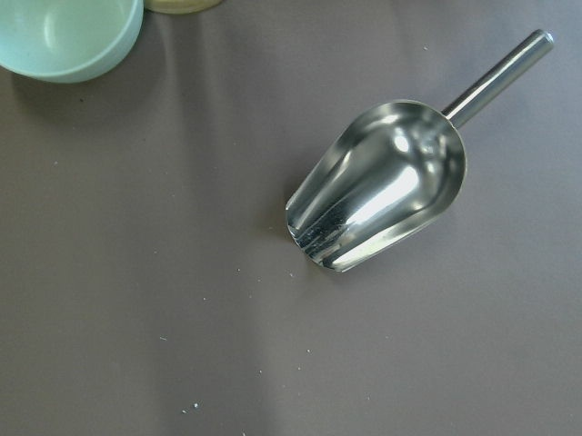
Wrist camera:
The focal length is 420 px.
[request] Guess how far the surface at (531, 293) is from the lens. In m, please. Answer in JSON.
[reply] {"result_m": 0.345}
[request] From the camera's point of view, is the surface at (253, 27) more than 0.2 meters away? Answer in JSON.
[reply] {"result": true}
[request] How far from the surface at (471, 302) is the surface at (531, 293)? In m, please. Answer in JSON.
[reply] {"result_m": 0.050}
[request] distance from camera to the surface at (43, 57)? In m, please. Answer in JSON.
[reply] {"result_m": 0.346}
